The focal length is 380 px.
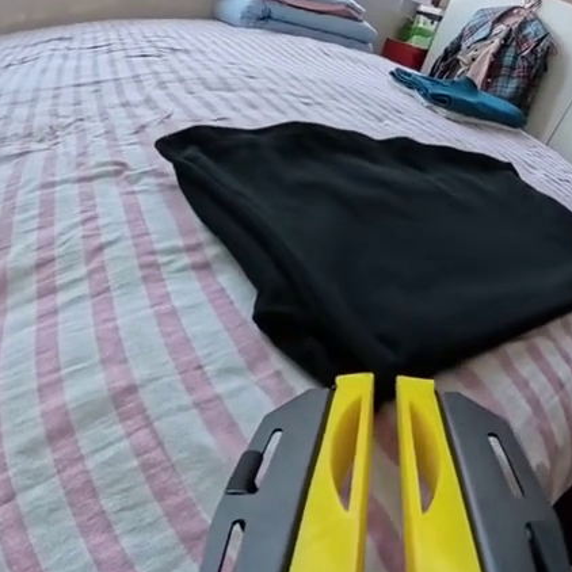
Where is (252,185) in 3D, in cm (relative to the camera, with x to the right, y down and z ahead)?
(-3.4, -10.0, 38.0)

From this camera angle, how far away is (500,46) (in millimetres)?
1608

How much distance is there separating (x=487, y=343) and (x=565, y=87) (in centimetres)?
208.4

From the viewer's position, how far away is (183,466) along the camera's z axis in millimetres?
176

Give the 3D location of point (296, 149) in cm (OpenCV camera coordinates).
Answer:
(0.8, -16.3, 45.4)

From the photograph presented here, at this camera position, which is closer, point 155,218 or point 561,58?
point 155,218

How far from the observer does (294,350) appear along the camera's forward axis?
0.789 feet

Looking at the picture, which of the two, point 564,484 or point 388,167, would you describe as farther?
point 388,167

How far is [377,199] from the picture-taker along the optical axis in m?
0.428

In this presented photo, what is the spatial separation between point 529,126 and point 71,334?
89.54 inches

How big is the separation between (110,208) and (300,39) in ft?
4.787

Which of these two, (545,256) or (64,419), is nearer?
(64,419)

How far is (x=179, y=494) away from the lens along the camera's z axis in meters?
0.166

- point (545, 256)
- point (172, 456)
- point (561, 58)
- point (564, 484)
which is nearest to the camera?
point (172, 456)

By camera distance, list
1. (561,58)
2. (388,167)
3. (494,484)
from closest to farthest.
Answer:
(494,484)
(388,167)
(561,58)

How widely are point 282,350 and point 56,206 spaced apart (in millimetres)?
272

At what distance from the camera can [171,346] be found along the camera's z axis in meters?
0.235

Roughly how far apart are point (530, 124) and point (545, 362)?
207.9 cm

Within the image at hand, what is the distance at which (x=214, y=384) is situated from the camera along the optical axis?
0.711 feet

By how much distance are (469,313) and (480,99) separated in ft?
3.539

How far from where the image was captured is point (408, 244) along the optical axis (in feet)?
1.185

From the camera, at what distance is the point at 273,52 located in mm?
1136

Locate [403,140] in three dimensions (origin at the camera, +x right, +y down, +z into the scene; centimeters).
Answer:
(17.3, -23.6, 57.4)
